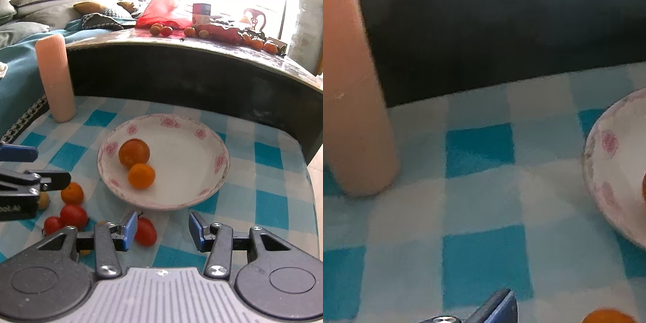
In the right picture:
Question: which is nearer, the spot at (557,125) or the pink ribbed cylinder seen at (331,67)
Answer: Going with the pink ribbed cylinder seen at (331,67).

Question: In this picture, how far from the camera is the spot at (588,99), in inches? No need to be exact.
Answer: 14 in or so.

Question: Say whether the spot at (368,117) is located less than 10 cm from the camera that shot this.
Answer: no

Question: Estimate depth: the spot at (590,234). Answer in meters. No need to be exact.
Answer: It's about 0.26 m away.

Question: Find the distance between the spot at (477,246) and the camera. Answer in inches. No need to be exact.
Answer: About 11 in from the camera.

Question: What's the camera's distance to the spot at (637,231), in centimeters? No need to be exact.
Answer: It's roughly 23 cm from the lens.

